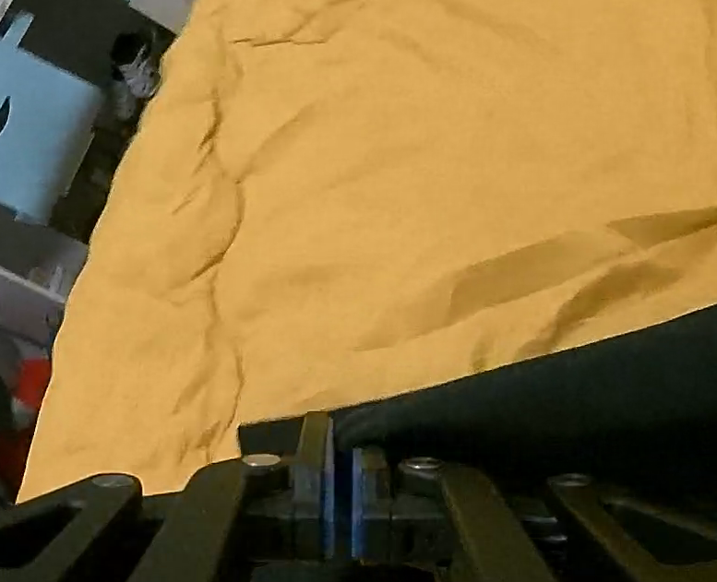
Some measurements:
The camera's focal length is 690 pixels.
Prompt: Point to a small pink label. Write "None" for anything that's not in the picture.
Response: None

